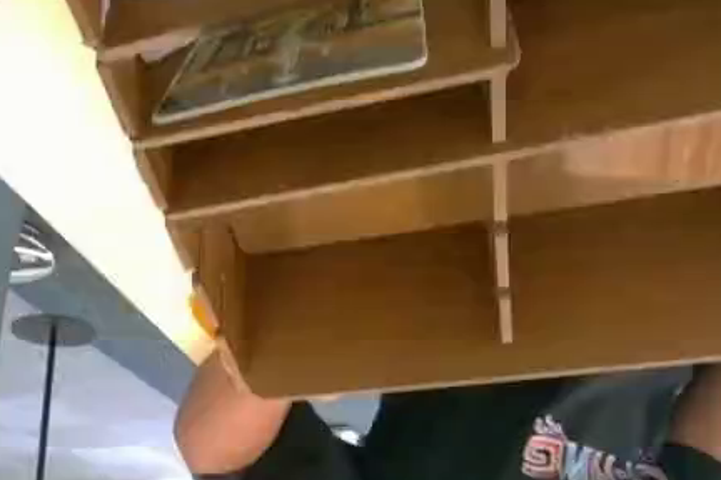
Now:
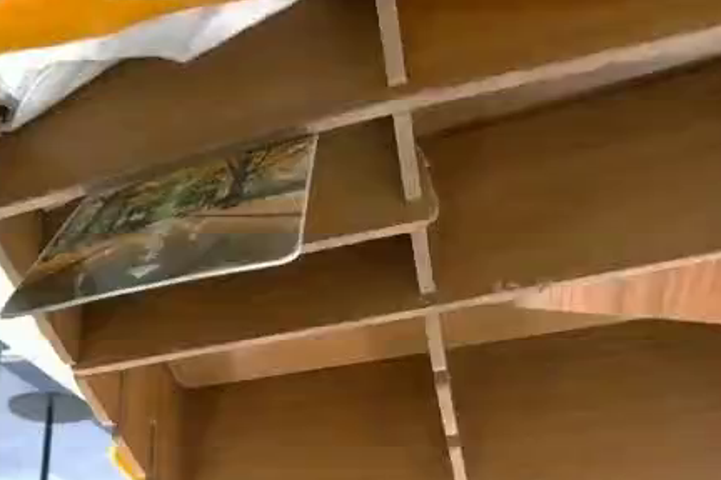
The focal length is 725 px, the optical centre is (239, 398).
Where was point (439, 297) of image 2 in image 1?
[509, 145]
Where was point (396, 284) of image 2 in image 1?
[469, 136]
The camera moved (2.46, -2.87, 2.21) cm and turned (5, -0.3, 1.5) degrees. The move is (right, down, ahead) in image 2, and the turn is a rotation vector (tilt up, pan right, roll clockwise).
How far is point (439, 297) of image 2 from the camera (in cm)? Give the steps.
In image 1: (509, 145)
Lens distortion: small
Without the rotation = (509, 145) rotated by (-5, 0.3, -1.5) degrees = (500, 207)
Parallax in y = 207 - 297 = -90 px
Pixels from centre = 207 - 398 = -191 px
Depth = (focal length * move down - pixels from centre * move ahead) / parallax = (725 * (-2.87) - (-191) * 2.21) / (-90) = (-2080.75 - (-422.11)) / (-90) = -1658.64 / (-90) = 18.4 cm
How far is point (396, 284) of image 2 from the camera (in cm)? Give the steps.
In image 1: (469, 136)
Lens distortion: small
Without the rotation = (469, 136) rotated by (-5, 0.3, -1.5) degrees = (461, 199)
Parallax in y = 199 - 284 = -85 px
Pixels from centre = 199 - 398 = -199 px
Depth = (focal length * move down - pixels from centre * move ahead) / parallax = (725 * (-2.87) - (-199) * 2.21) / (-85) = (-2080.75 - (-439.79)) / (-85) = -1640.96 / (-85) = 19.3 cm
